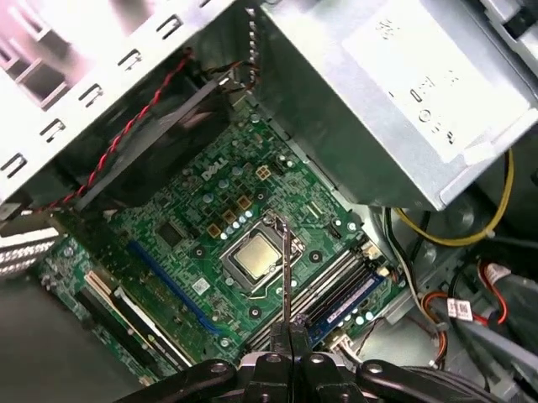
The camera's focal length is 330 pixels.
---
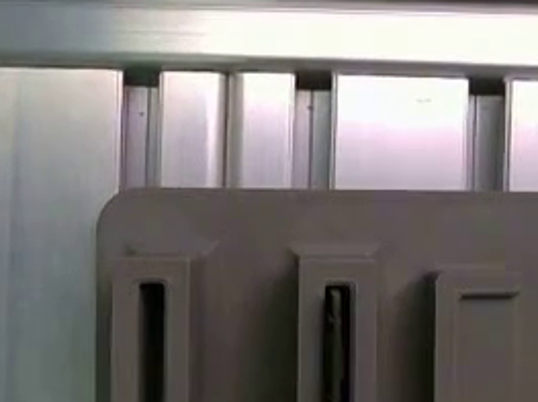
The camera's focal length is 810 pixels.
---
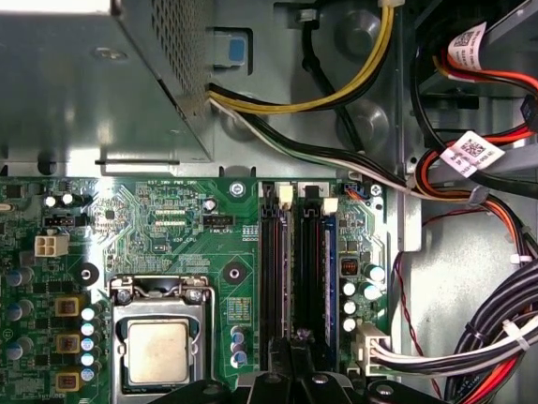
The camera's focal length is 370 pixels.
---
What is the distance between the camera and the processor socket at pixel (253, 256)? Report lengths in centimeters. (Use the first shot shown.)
29.9cm
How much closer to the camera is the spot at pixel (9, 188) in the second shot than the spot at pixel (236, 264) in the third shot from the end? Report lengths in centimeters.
11.4cm
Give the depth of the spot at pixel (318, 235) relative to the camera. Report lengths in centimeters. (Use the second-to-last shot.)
17.8cm
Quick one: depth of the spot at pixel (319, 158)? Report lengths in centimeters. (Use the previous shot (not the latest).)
18.7cm
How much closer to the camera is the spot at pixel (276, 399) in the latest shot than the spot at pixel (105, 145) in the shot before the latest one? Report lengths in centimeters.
9.5cm
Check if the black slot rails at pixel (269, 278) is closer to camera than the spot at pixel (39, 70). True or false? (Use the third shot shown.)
false
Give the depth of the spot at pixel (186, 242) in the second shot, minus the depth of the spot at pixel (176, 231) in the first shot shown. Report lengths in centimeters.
-12.0cm
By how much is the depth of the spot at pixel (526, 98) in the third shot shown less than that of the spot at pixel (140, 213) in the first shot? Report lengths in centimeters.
15.8cm
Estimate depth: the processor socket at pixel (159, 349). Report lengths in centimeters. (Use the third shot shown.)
18.3cm
